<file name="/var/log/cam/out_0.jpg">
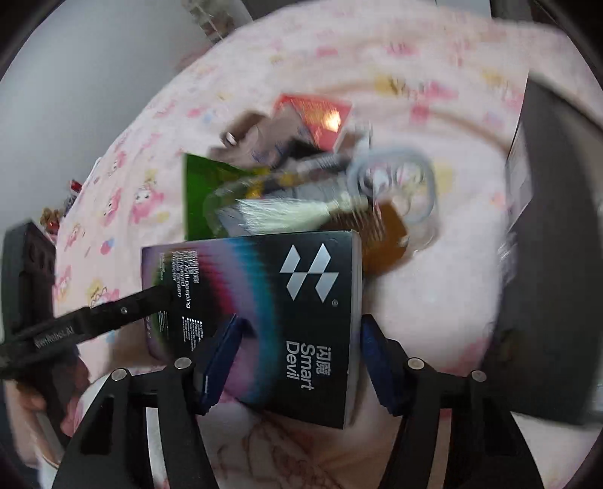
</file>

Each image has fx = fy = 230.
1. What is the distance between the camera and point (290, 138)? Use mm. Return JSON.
{"value_mm": 175}
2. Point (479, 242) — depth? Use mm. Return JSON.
{"value_mm": 128}
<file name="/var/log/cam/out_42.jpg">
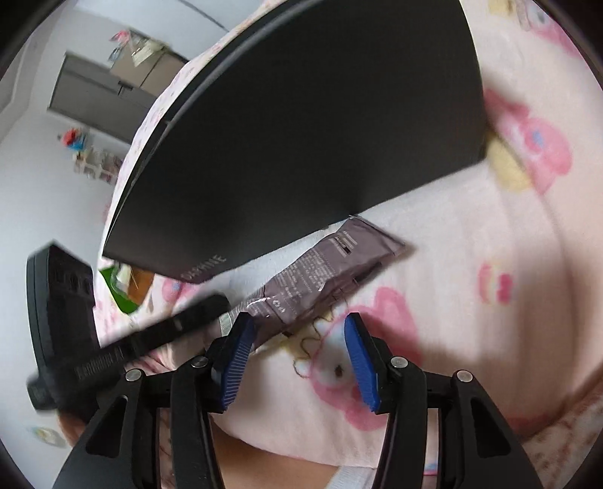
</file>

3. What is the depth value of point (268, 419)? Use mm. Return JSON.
{"value_mm": 145}
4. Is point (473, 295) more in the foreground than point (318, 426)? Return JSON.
{"value": true}
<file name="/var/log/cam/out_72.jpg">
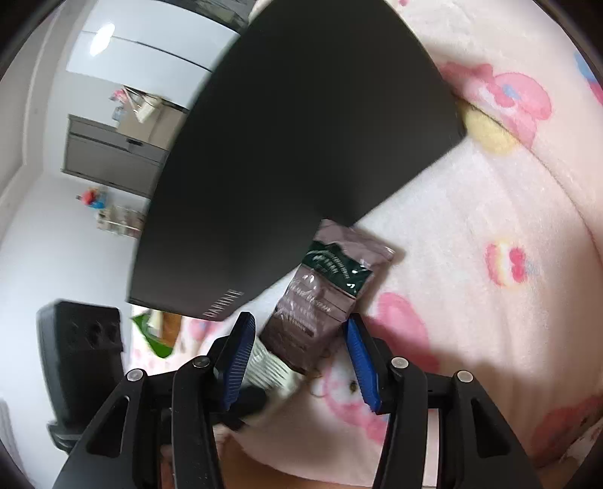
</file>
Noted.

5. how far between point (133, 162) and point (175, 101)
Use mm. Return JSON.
{"value_mm": 1194}
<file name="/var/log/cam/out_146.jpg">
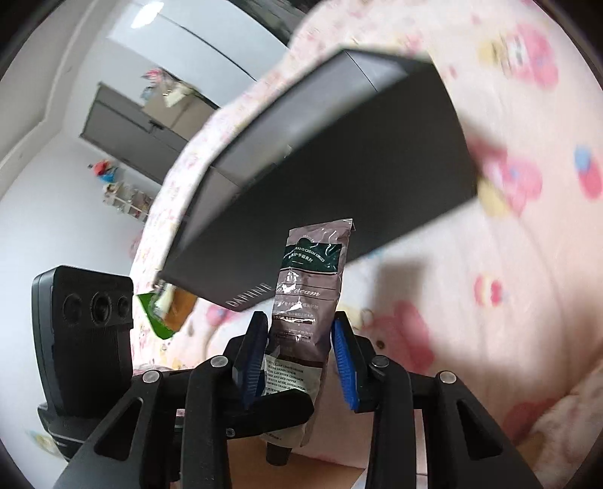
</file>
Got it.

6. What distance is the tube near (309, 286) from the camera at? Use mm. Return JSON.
{"value_mm": 116}
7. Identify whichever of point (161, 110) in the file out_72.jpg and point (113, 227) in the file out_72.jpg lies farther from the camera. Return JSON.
{"value": "point (113, 227) in the file out_72.jpg"}
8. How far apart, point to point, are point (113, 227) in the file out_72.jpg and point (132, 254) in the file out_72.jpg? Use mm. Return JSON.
{"value_mm": 419}
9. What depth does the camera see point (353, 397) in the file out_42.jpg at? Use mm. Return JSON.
{"value_mm": 119}
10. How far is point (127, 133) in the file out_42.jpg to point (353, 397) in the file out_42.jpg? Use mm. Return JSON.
{"value_mm": 3198}
